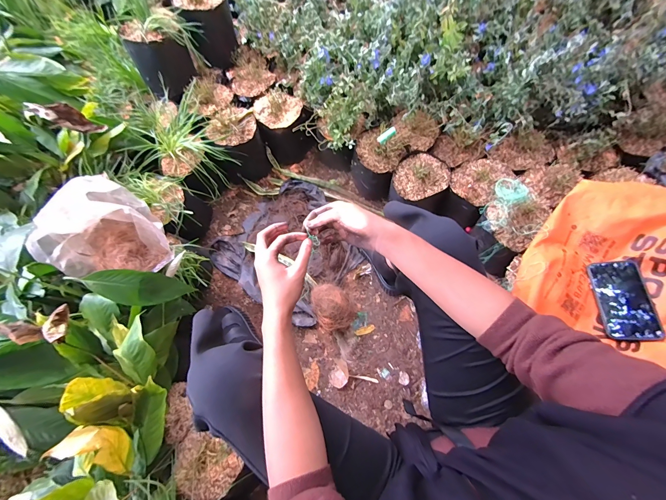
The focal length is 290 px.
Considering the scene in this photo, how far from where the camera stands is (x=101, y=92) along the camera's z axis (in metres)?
0.878

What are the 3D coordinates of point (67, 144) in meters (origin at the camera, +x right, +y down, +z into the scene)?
(-0.680, -0.270, 0.738)

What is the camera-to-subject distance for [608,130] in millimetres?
724

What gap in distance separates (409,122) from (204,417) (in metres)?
0.826

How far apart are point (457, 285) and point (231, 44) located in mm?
1063

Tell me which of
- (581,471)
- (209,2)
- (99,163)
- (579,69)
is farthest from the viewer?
(209,2)

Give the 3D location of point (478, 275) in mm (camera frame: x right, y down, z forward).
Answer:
(186, 33, 369)

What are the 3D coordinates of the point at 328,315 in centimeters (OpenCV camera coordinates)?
(-1.2, 17.0, 75.1)

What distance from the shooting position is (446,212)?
2.653ft

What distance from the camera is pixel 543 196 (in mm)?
715

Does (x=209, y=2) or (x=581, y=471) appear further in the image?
(x=209, y=2)

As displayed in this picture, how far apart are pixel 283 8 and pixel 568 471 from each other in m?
1.189

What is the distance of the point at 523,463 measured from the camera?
0.246 meters

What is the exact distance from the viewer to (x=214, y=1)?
85.1cm

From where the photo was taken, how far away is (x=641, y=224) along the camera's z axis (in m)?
0.556

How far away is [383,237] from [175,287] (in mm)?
486

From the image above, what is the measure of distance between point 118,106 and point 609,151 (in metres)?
1.395

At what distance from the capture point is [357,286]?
0.863 m

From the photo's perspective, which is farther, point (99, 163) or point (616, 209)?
point (99, 163)

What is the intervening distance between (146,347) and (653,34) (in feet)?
4.563

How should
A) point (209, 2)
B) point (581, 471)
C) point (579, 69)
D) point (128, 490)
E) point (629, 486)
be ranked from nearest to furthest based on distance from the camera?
point (629, 486) < point (581, 471) < point (128, 490) < point (579, 69) < point (209, 2)

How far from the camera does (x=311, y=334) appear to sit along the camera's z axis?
81.5 cm

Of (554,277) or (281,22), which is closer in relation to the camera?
(554,277)
